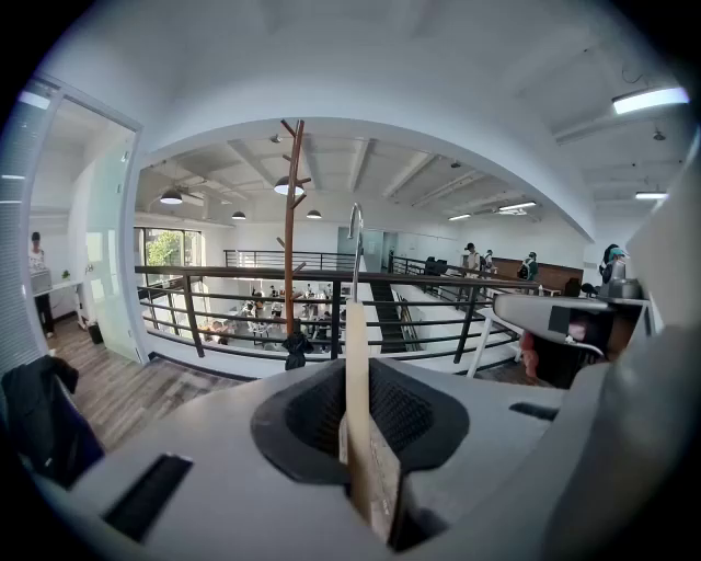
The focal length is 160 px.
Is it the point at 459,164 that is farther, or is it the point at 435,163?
the point at 435,163

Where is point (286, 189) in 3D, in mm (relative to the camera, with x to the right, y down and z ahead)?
(-1144, -1565, 2564)

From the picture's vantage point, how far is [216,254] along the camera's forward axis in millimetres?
5805

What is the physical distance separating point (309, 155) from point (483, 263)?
6615 mm

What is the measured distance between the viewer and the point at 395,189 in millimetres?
5360

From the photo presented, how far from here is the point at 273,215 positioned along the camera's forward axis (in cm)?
620.9

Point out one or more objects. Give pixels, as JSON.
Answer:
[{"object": "pale label", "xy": [377, 471]}, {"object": "wooden clothes hanger", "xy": [357, 341]}]

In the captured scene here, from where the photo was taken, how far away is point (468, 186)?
425.6 centimetres

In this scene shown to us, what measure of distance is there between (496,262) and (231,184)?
10014mm

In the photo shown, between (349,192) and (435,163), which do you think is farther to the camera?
(349,192)

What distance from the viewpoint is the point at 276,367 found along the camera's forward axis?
1.351 m

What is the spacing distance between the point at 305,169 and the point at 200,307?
6.318 meters

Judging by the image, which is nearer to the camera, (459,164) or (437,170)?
(459,164)

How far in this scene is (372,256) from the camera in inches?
291.29

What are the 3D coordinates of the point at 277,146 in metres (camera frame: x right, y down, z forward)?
(-1.804, -3.213, 3.175)

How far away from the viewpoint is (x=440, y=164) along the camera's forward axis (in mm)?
3552

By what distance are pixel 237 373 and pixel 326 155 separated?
509.1 cm

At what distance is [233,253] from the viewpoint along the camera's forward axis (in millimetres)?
6379
